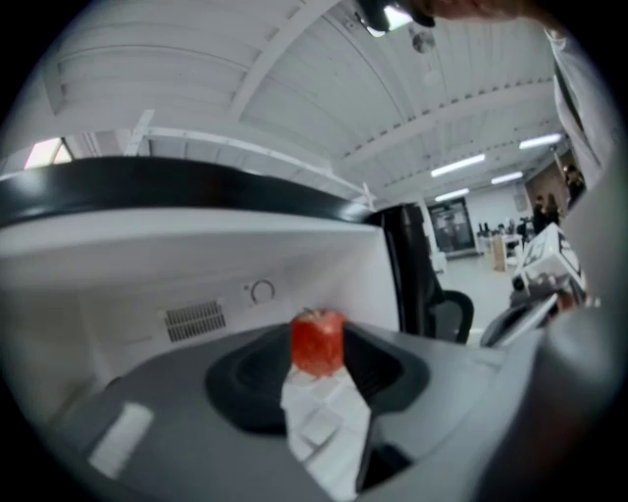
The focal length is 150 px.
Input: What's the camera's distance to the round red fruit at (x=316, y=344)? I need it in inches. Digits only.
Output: 5.4
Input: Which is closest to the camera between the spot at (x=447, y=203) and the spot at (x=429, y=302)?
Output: spot at (x=429, y=302)
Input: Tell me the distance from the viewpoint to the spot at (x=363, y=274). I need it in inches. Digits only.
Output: 7.1
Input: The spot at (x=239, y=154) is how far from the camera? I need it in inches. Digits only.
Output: 26.2
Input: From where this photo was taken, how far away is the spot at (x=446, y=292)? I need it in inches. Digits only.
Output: 14.5
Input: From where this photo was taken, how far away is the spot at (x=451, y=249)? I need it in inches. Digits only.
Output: 159.4
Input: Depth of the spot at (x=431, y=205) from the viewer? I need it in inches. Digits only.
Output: 181.8
